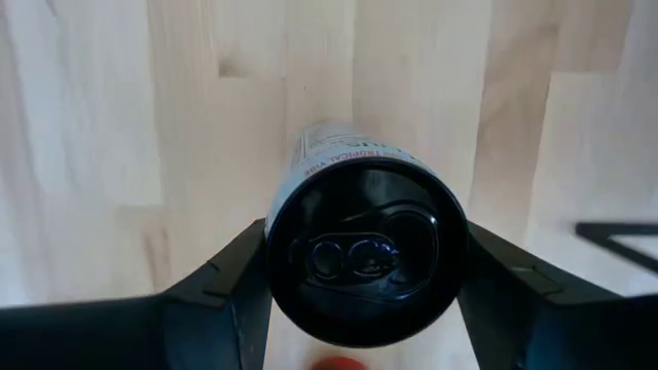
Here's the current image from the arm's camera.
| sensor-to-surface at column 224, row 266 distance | 7.4 cm |
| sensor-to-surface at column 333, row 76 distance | 23.6 cm |
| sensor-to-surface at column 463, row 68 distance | 23.5 cm |
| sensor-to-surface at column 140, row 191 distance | 25.4 cm |
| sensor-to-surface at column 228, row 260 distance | 7.7 cm |
